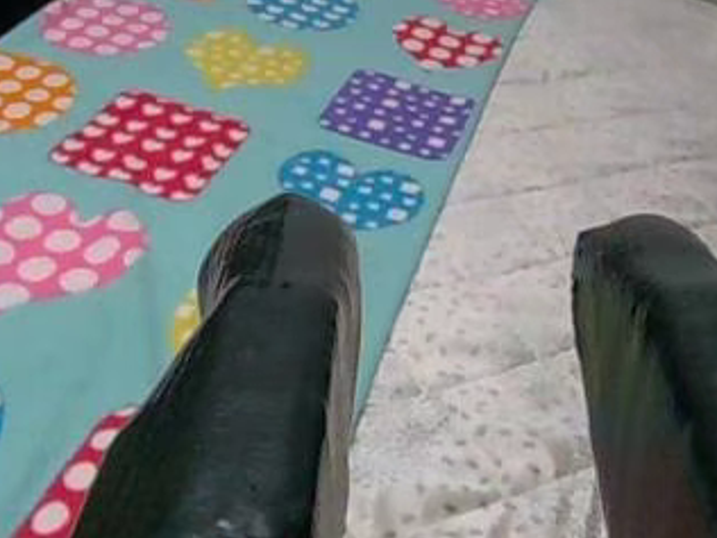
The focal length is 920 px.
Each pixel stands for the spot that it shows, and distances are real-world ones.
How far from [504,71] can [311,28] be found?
8.36 inches

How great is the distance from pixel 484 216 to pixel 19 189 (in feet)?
1.20

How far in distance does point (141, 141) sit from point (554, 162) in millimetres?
374

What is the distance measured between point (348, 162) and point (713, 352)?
0.74 meters

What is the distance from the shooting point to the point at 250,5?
99.8cm

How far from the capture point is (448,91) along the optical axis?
0.93 m

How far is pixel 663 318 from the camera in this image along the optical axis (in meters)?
0.08

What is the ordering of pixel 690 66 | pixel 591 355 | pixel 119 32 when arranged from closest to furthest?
pixel 591 355 → pixel 119 32 → pixel 690 66

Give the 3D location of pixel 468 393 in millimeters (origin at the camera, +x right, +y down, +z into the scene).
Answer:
(72, 81, 615)

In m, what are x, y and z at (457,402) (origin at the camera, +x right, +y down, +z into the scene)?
(0.064, 0.086, 0.606)

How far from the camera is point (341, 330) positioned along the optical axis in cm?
7.8

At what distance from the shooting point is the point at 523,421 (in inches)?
23.63

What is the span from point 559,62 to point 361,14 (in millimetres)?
228

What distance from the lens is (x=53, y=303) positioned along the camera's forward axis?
622mm

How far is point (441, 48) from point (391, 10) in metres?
0.09

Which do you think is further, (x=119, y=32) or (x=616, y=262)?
(x=119, y=32)

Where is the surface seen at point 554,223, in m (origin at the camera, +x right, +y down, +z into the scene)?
(0.166, -0.039, 0.781)

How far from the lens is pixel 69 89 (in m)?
0.82

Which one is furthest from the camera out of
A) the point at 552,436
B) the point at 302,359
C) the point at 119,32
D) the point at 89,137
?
the point at 119,32

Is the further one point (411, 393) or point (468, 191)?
point (468, 191)

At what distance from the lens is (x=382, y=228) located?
0.74 metres

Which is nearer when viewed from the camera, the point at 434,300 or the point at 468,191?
the point at 434,300

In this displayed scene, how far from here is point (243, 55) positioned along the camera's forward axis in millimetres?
914
